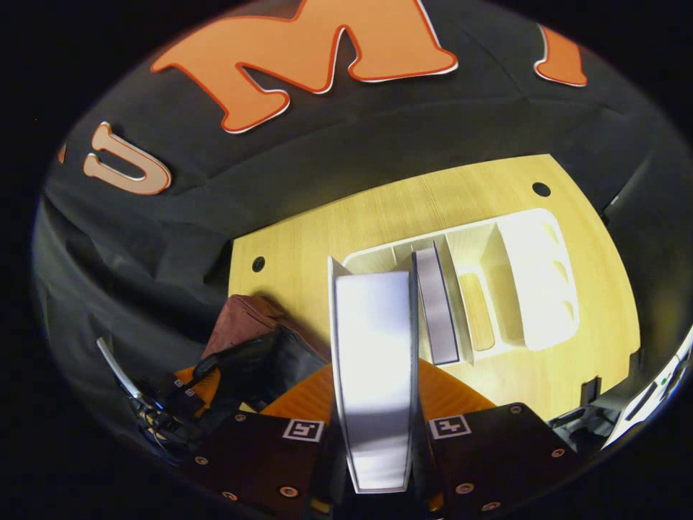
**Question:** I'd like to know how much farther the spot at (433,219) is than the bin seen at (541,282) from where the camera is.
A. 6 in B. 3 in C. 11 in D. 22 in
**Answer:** C

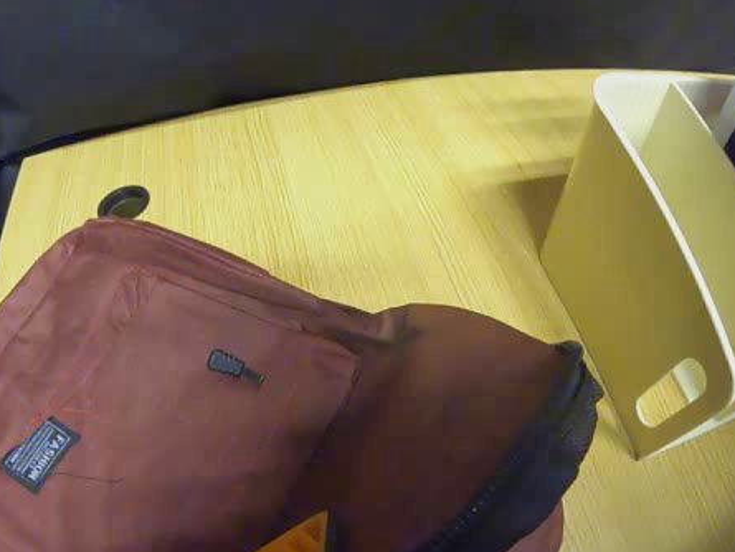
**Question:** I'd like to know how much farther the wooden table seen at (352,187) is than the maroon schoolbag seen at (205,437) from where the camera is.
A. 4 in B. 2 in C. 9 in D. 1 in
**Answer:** C

